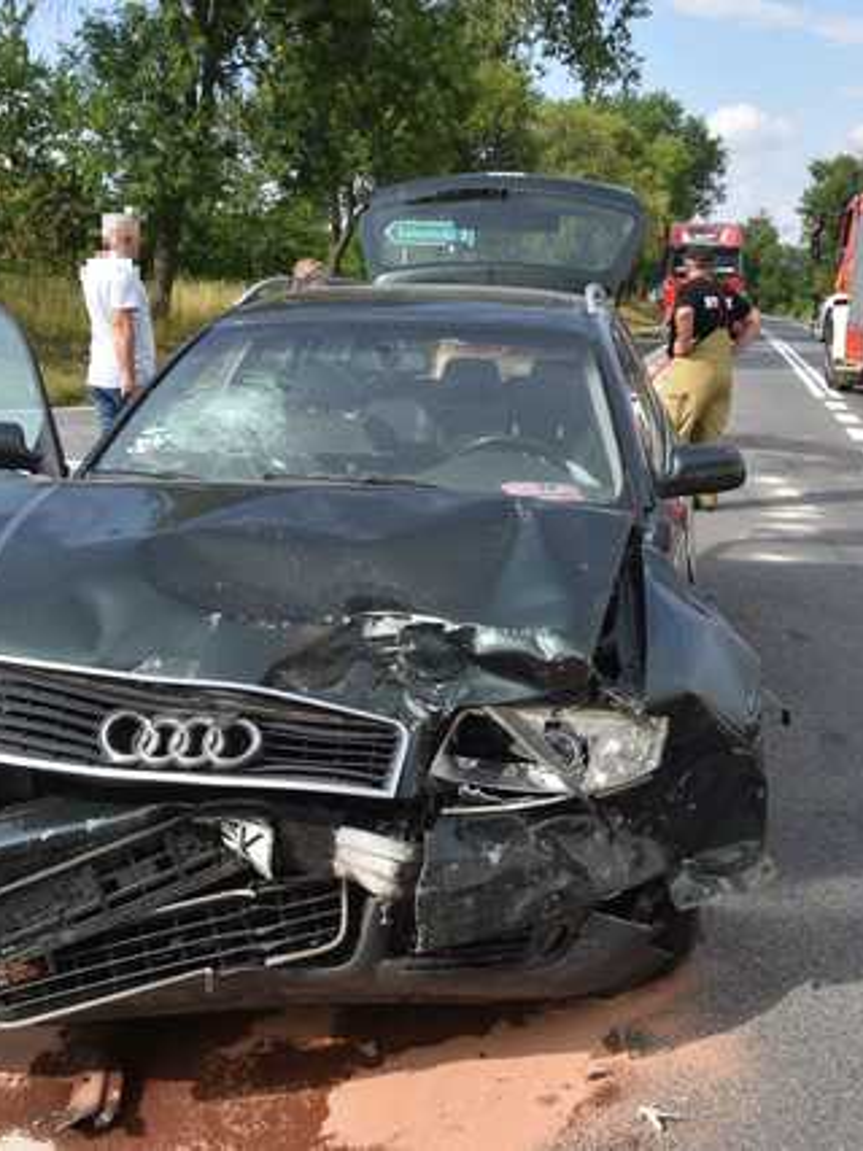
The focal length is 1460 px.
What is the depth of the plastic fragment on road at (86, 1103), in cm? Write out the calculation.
Endpoints: (55, 1117), (118, 1117)
True span ≈ 12.0 cm
Span in pixels = 118 - 55 = 63 px
Distance from the camera = focal length · true span / span in pixels = 1460 · 12.0 / 63 = 278.1 cm
